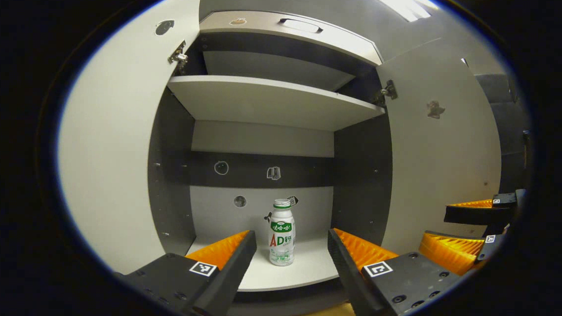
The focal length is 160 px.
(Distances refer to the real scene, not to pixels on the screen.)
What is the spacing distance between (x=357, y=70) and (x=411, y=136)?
269 millimetres

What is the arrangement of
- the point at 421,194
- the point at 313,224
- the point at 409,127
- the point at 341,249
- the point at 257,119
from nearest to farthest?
1. the point at 341,249
2. the point at 421,194
3. the point at 409,127
4. the point at 257,119
5. the point at 313,224

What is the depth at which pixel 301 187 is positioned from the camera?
1.696ft

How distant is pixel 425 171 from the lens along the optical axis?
0.203m

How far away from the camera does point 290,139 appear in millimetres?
515

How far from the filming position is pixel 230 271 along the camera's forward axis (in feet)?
0.240

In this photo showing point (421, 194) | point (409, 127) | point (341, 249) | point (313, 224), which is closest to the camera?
point (341, 249)

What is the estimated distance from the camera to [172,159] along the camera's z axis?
288mm

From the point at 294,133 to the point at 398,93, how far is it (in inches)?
13.81

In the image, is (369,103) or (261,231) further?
(261,231)

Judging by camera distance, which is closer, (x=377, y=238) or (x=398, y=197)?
(x=398, y=197)

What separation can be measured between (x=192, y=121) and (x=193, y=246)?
425 mm

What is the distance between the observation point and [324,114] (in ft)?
1.264

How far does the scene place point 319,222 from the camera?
1.749 feet

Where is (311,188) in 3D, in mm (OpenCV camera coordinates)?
(106, 120, 529)

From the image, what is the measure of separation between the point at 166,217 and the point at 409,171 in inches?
19.76

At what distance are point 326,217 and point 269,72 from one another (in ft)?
2.005

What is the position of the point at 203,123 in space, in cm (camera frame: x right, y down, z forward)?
(-24.2, -11.9, 43.8)

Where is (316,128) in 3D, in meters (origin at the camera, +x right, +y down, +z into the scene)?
(0.122, -0.117, 0.525)

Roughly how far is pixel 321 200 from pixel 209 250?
49.8 centimetres

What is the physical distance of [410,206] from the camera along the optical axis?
9.01 inches

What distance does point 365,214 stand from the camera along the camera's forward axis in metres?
0.370
